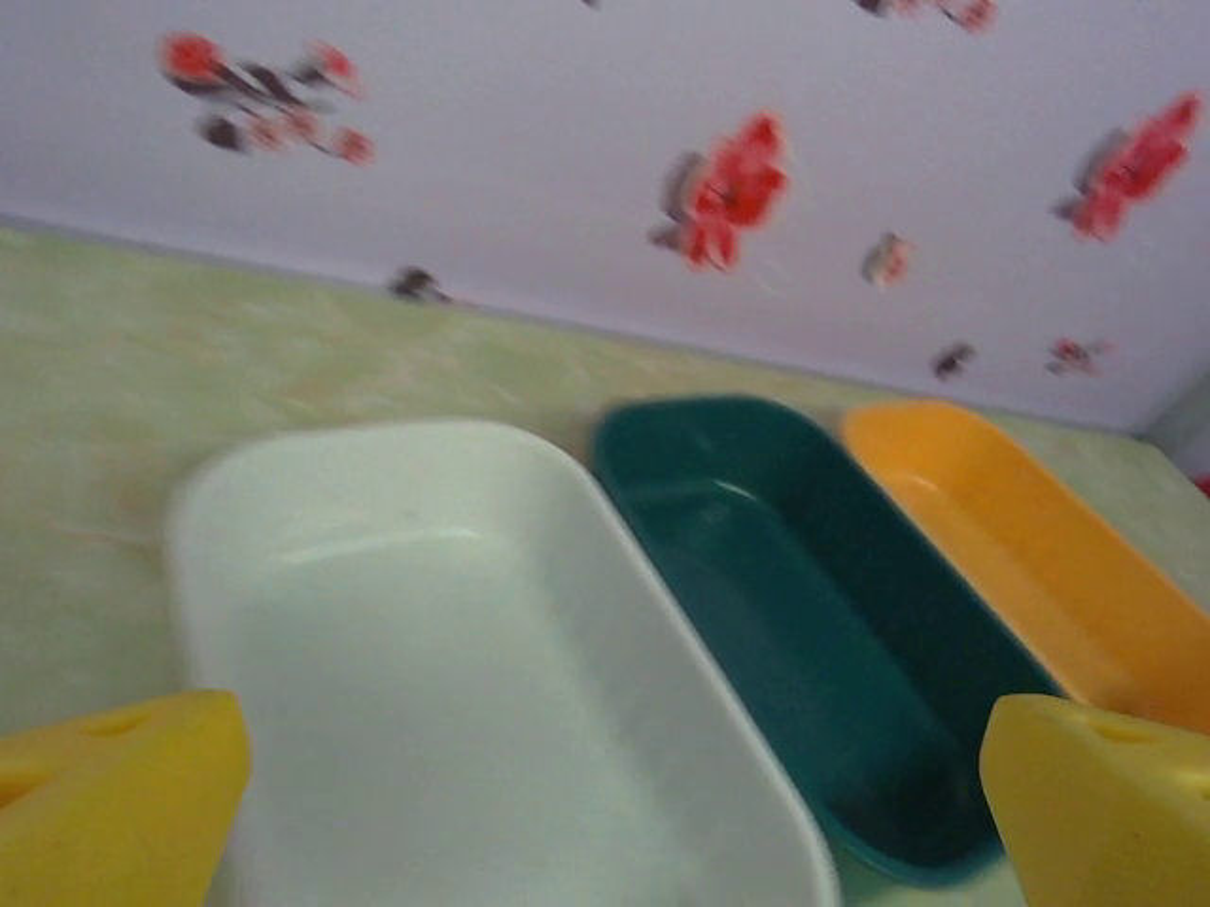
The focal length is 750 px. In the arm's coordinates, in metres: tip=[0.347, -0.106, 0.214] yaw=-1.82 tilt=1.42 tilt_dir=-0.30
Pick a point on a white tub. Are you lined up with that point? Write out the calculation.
White tub: at (494, 722)
Going straight down, the gripper lands: below the picture
Offset right in the picture ≈ 0.017 m
Offset up in the picture ≈ 0.108 m
Picture right, in the arm's axes = (cos(yaw), sin(yaw)) = (cos(-1.82), sin(-1.82)) = (-0.247, -0.969)
Picture up, in the arm's axes = (-sin(yaw), cos(yaw)) = (0.969, -0.247)
Move = offset right × picture right + offset up × picture up = 0.017 × (-0.247, -0.969) + 0.108 × (0.969, -0.247) = (0.100, -0.043) m
Target = tip + move = (0.347, -0.106) + (0.100, -0.043) = (0.447, -0.149) m
Distance to move = √(0.100² + (-0.043)²) = 0.109 m
Lined up (within 0.02 m)? 0.109 ≥ 0.02, so no
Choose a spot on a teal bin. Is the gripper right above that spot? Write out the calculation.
Teal bin: at (863, 656)
Going straight down, the gripper lands: below the picture
Offset right in the picture ≈ 0.206 m
Offset up in the picture ≈ 0.188 m
Picture right, in the arm's axes = (cos(yaw), sin(yaw)) = (cos(-1.82), sin(-1.82)) = (-0.247, -0.969)
Picture up, in the arm's axes = (-sin(yaw), cos(yaw)) = (0.969, -0.247)
Move = offset right × picture right + offset up × picture up = 0.206 × (-0.247, -0.969) + 0.188 × (0.969, -0.247) = (0.131, -0.246) m
Target = tip + move = (0.347, -0.106) + (0.131, -0.246) = (0.478, -0.352) m
Distance to move = √(0.131² + (-0.246)²) = 0.279 m
Lined up (within 0.02 m)? 0.279 ≥ 0.02, so no
